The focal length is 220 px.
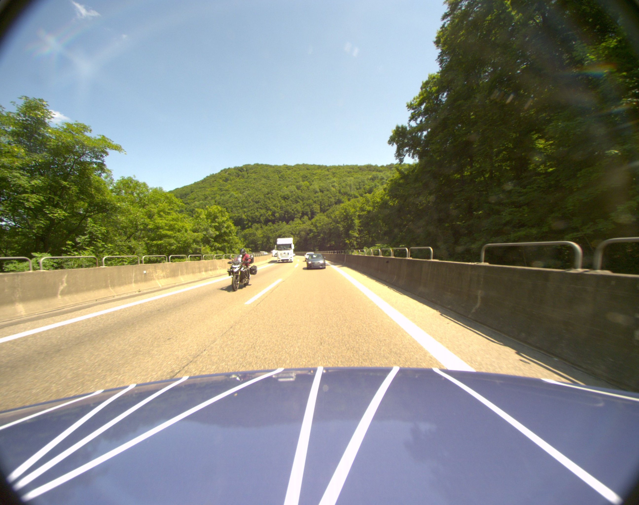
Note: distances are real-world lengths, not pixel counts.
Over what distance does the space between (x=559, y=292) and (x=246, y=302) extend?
24.8 feet

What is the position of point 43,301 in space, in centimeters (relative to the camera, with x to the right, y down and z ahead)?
(-799, 133, 646)

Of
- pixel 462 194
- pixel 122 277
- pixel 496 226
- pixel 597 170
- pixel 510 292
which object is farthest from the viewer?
pixel 462 194

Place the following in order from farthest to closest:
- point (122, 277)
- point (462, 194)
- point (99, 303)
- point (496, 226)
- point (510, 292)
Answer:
point (462, 194)
point (496, 226)
point (122, 277)
point (99, 303)
point (510, 292)

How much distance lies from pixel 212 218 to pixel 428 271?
31.5 meters

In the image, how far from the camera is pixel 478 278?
463cm

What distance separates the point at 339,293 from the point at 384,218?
123 ft

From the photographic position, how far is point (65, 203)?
14143mm

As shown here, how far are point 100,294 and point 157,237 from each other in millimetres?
15810

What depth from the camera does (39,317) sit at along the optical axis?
624 cm

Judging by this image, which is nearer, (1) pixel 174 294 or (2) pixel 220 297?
(2) pixel 220 297

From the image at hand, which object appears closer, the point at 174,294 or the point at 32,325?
the point at 32,325

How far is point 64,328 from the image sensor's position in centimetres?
547

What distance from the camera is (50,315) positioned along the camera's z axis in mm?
6462

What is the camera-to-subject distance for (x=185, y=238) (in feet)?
73.4

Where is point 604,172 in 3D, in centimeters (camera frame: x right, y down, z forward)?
(1312, -380, 1037)

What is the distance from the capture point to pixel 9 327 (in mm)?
5530

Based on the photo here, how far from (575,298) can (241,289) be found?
10.4 meters

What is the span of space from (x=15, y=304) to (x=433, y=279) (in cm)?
1120

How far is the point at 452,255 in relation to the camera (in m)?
26.5

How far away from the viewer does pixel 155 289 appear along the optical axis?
10.6 meters

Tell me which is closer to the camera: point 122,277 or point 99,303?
point 99,303

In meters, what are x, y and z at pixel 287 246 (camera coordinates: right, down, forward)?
(-5.48, -1.42, 37.40)
